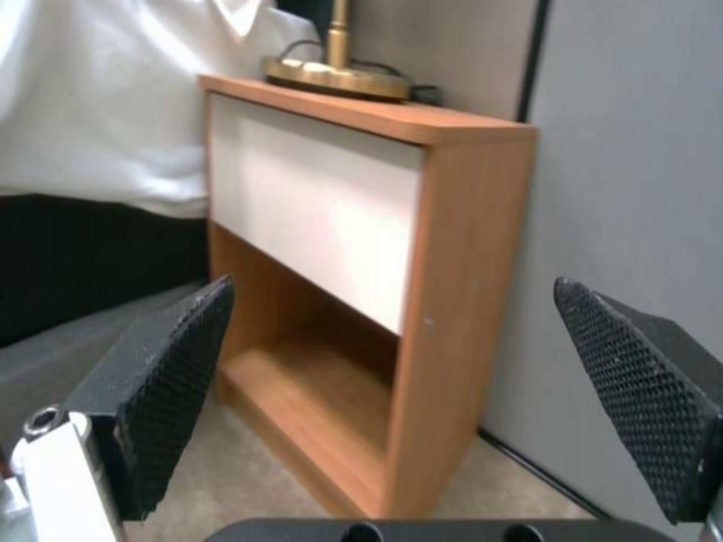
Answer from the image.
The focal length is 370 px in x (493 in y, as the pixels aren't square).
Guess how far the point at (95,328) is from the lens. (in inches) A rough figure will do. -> approx. 20 in
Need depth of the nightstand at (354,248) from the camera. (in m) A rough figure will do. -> approx. 0.38 m
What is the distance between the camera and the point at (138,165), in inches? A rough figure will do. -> approx. 19 in
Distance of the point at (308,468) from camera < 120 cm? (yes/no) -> yes
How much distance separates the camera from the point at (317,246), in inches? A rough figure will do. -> approx. 16 in
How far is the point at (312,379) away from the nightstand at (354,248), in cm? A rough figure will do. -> approx. 36 cm
